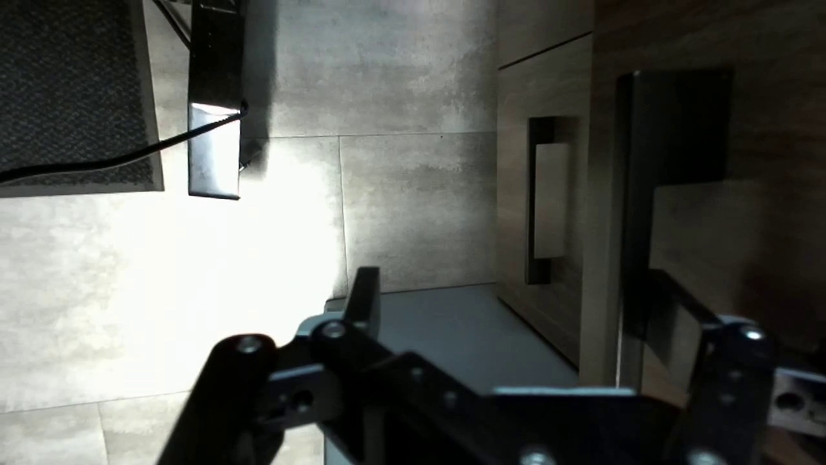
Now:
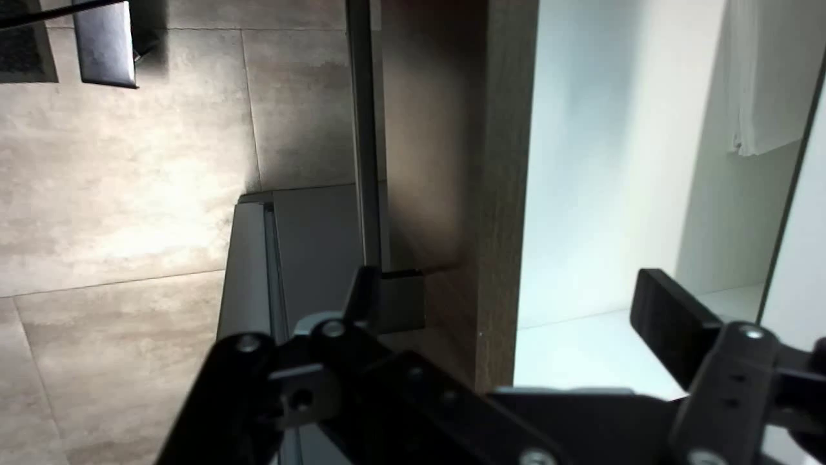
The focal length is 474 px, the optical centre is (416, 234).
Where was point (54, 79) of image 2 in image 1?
[161, 188]
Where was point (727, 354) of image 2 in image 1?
on the gripper
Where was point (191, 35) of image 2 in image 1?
[291, 143]
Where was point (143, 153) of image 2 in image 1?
[236, 258]
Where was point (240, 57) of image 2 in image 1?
[336, 162]
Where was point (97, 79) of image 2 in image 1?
[202, 192]
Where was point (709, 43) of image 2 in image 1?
out of view
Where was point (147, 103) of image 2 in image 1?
[245, 210]
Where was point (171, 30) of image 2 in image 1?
[273, 138]
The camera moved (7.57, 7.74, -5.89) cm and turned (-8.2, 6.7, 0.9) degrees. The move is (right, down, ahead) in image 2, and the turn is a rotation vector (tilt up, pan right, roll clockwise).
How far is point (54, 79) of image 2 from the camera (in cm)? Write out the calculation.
Match in image 1: (161, 188)
Lens distortion: small
With the camera's turn undone = (161, 188) rotated by (8.2, -6.7, -0.9) degrees = (75, 117)
Shift in y = 117 - 79 = 38 px
Pixels from centre = 117 - 234 = -117 px
Depth = (focal length * move down - pixels from centre * move ahead) / shift = (474 * 7.74 - (-117) * (-5.89)) / 38 = (3668.76 - 689.13) / 38 = 2979.63 / 38 = 78.4 cm
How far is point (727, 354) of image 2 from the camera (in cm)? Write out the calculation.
Match in image 1: it moves with the camera, so can't triangulate
Depth ≈ 10.2 cm
